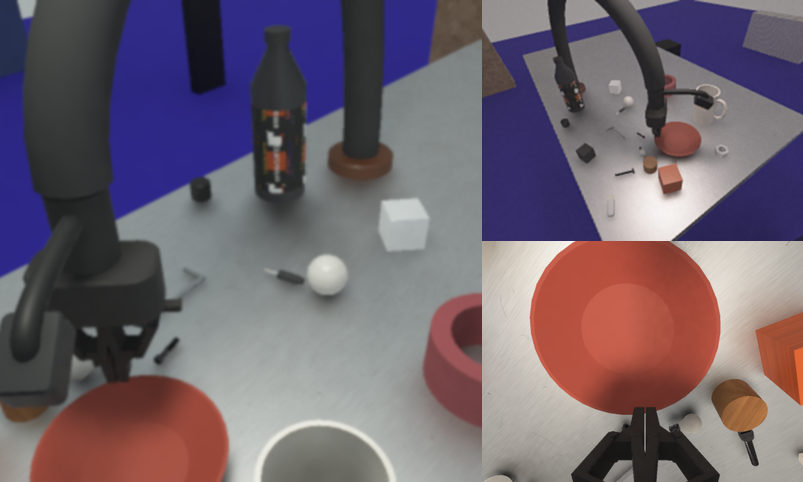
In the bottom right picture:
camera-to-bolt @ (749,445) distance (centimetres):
20.9
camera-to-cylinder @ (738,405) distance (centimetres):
16.6
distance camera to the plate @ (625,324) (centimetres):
16.2
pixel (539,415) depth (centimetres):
20.8
